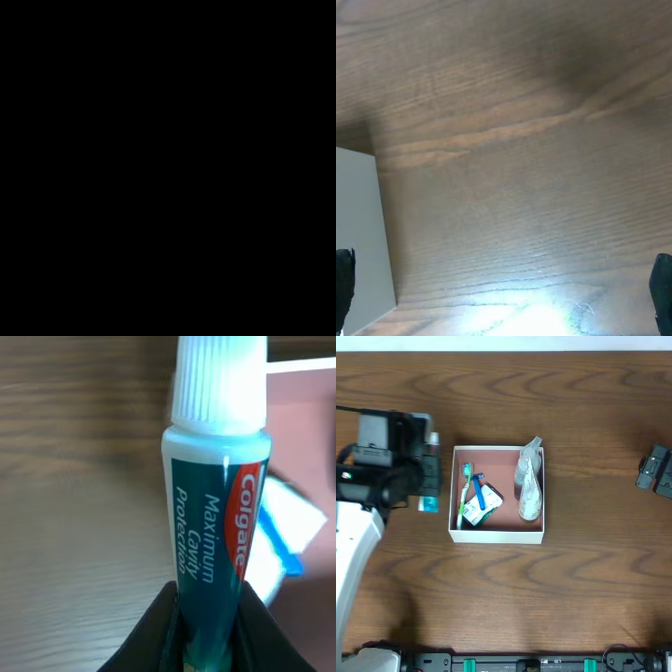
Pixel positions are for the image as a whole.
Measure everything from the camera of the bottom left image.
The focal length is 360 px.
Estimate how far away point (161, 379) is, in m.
0.29
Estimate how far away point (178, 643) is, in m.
0.08
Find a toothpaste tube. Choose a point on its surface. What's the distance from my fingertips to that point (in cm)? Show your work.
Where the fingertips would meet: at (196, 601), depth ≈ 9.5 cm
Toothpaste tube: at (214, 495), depth ≈ 5.8 cm
Forward = object depth − fingertip depth = 5.8 − 9.5 = -3.7 cm
Right of the fingertips ≈ 0.3 cm
Down from the fingertips ≈ -3.0 cm
Straight-line distance = √(forward² + right² + down²) = √((-3.7)² + 0.3² + (-3.0)²) = 4.8 cm
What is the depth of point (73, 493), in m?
0.27
